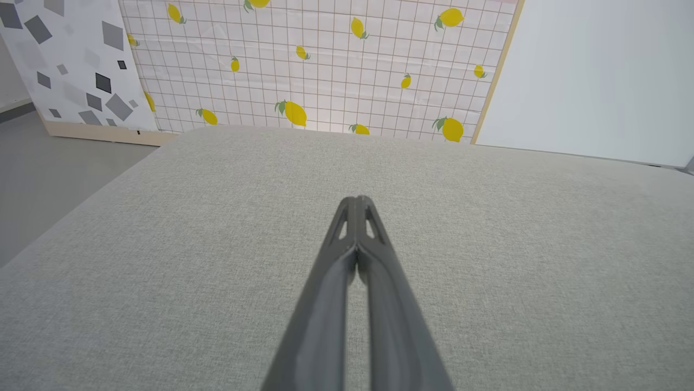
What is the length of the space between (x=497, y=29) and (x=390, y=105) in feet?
1.289

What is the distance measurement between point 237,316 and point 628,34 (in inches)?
57.54

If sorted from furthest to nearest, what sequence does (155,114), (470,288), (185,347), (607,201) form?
(155,114)
(607,201)
(470,288)
(185,347)

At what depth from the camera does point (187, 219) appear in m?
0.286

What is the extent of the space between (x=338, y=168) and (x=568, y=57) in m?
1.120

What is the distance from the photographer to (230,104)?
0.991 metres

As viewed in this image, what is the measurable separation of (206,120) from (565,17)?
136.3 cm

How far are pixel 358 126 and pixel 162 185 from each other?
29.71 inches

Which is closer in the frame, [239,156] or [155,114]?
[239,156]

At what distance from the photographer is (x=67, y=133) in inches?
44.39

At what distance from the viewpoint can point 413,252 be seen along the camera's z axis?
25.9cm

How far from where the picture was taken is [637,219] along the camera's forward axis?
0.319 meters

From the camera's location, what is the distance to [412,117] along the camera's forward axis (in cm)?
96.8

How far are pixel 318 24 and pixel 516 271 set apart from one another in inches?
33.83

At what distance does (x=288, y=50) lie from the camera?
87.3 cm

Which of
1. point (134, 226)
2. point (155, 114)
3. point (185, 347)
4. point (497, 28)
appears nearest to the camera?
point (185, 347)

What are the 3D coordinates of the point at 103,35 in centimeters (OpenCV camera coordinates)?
(-84.3, -51.9, 88.0)

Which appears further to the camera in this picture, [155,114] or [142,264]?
[155,114]

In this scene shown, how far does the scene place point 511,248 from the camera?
0.268 meters

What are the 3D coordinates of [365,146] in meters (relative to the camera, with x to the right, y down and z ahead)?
(0.034, -0.063, 0.444)

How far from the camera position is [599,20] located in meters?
0.880

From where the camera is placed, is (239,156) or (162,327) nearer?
(162,327)

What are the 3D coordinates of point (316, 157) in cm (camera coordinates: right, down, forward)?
(-4.4, -4.2, 40.2)
